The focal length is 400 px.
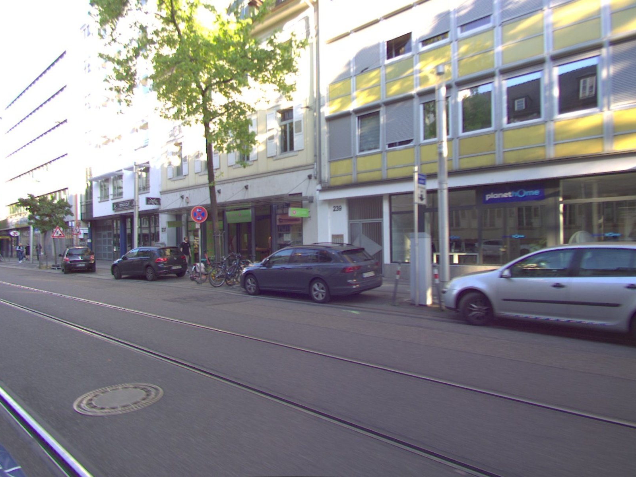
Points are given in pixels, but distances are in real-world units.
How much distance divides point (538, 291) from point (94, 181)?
32.4m

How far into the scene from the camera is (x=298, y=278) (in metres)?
10.5

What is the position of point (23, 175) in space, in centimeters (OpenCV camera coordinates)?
(-3421, -713, 4414)

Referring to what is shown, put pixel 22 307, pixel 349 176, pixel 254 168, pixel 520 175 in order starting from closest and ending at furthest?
pixel 22 307 → pixel 520 175 → pixel 349 176 → pixel 254 168

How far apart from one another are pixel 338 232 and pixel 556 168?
7.70 meters

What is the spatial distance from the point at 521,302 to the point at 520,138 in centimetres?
693

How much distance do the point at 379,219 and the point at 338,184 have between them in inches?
118

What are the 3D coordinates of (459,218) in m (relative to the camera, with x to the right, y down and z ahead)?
(6.57, -0.92, 18.93)

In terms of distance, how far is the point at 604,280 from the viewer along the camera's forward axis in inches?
240

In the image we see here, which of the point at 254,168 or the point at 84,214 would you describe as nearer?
the point at 254,168

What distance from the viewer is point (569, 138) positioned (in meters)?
11.3

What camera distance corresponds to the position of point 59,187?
119 ft

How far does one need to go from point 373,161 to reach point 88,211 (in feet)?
92.9

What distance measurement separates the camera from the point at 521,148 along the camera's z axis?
471 inches

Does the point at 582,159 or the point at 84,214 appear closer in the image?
the point at 582,159

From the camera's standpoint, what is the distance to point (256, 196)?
1909 centimetres

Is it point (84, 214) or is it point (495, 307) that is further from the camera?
point (84, 214)

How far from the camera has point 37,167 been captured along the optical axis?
133ft

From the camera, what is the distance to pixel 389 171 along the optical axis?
14.7 metres

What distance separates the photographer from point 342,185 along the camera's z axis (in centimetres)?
1592

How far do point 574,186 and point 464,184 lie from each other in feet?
14.6

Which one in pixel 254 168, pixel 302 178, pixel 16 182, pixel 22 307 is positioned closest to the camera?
pixel 22 307

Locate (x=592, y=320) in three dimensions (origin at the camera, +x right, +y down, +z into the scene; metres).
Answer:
(4.11, 1.20, 6.21)
